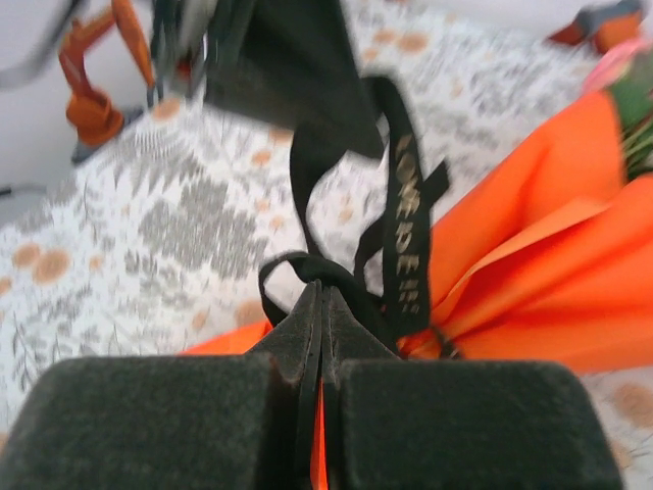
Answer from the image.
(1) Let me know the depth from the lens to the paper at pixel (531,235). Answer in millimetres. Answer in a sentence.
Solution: The paper at pixel (531,235) appears at a camera distance of 242 mm.
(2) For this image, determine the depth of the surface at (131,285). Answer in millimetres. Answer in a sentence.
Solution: Looking through the camera, the surface at (131,285) is about 394 mm away.
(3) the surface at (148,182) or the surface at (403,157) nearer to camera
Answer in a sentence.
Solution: Between the surface at (148,182) and the surface at (403,157), the one that comes first in depth is the surface at (403,157).
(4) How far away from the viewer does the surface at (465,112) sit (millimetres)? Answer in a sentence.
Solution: The camera sees the surface at (465,112) at a depth of 435 mm.
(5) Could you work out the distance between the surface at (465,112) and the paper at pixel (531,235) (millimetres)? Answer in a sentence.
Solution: Going straight from the surface at (465,112) to the paper at pixel (531,235) covers 238 mm.
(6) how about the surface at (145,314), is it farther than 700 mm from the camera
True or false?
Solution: False.
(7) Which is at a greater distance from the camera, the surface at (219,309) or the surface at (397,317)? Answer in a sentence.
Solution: Between the surface at (219,309) and the surface at (397,317), the greater distance from the camera belongs to the surface at (219,309).
